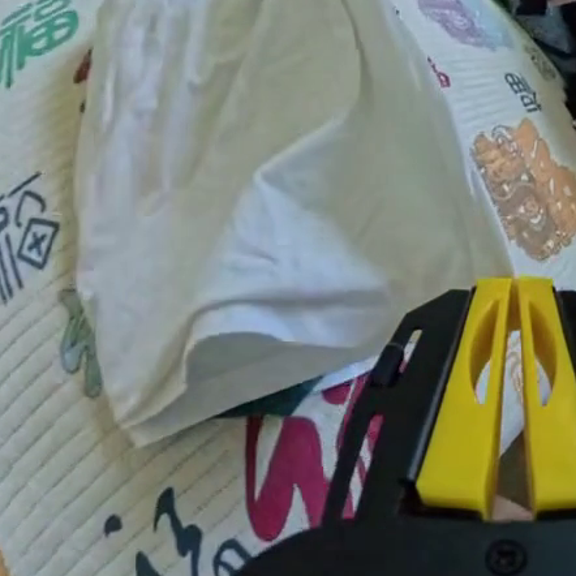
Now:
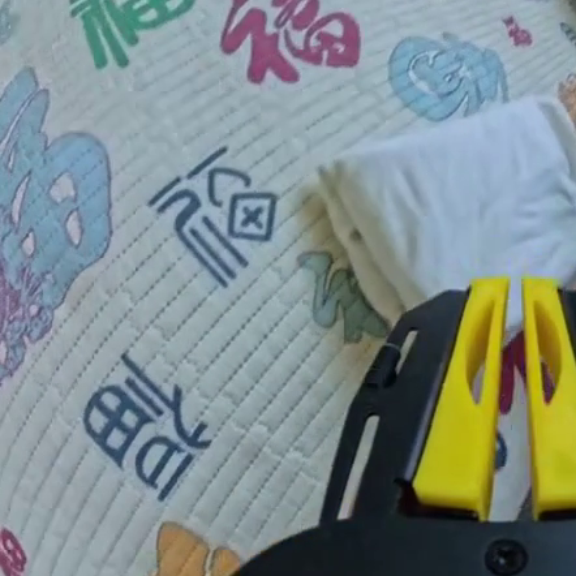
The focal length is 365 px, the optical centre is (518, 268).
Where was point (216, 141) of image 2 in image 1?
[36, 166]
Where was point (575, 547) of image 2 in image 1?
on the gripper
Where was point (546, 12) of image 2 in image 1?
[488, 59]
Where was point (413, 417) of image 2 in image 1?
on the gripper
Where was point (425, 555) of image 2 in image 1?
on the gripper
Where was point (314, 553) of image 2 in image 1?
on the gripper
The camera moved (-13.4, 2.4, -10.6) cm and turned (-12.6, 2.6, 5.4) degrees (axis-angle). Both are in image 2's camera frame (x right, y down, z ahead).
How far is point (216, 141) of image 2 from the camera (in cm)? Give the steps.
Match in image 1: (36, 166)
Lens distortion: too large to triangulate
Estimated depth ≈ 17.0 cm
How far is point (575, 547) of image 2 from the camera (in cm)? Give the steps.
Match in image 1: it moves with the camera, so can't triangulate
Estimated depth ≈ 4.6 cm
